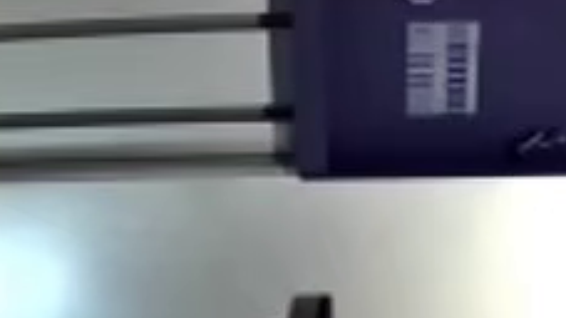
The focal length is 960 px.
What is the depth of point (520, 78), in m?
0.490
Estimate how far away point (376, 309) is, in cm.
54.4
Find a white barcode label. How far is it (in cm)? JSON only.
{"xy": [443, 43], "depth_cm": 48.0}
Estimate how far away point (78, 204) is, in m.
0.500
